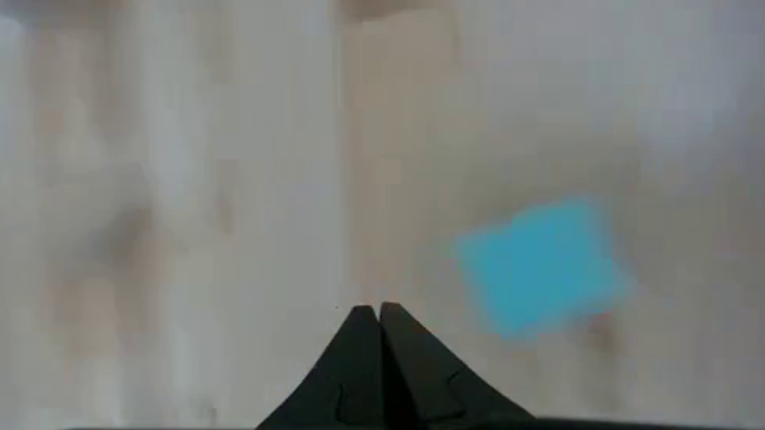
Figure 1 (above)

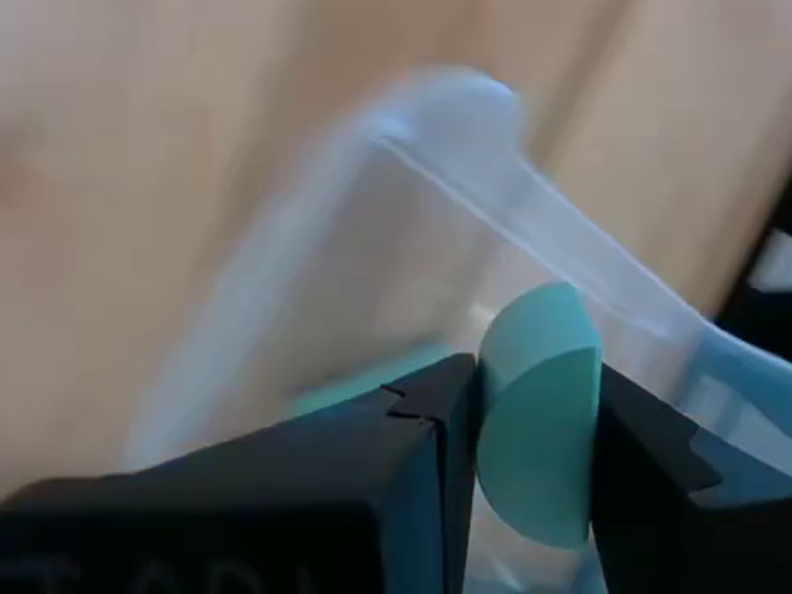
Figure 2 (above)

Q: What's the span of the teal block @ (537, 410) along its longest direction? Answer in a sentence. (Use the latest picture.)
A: The object referred to as the teal block @ (537, 410) is roughly 42 mm long.
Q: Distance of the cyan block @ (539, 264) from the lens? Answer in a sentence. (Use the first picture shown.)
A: Measured from the camera, the cyan block @ (539, 264) is 157 mm away.
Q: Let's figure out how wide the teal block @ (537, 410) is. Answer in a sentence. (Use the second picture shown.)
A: For the teal block @ (537, 410), the width is 16 mm.
